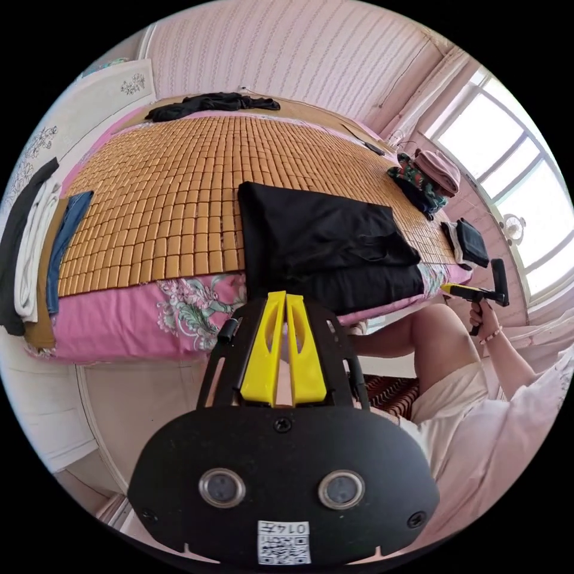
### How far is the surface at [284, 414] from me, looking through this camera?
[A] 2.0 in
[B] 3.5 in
[A] 2.0 in

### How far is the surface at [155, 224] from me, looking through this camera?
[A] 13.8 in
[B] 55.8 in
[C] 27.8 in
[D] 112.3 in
[A] 13.8 in

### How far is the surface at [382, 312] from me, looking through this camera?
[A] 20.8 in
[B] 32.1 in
[A] 20.8 in

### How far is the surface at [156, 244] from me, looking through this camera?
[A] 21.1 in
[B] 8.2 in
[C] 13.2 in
[C] 13.2 in

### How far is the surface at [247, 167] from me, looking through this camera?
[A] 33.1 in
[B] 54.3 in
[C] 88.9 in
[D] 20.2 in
[D] 20.2 in

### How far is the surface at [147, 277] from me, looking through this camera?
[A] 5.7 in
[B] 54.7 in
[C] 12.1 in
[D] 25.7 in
[C] 12.1 in

